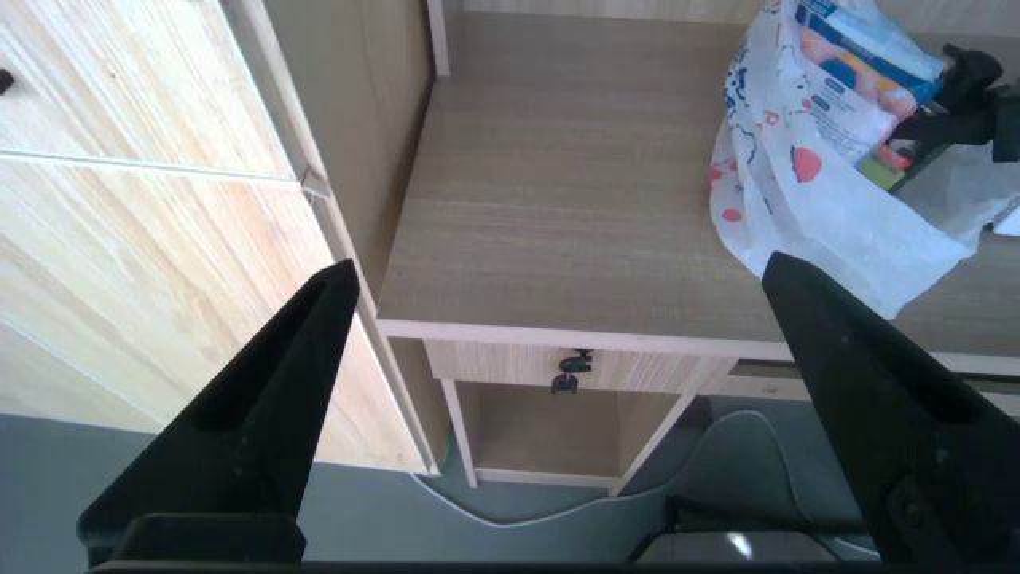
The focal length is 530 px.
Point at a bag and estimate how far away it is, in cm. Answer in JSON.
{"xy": [794, 204], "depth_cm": 39.6}
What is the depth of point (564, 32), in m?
0.626
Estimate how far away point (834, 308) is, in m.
0.102
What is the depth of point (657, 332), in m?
0.400
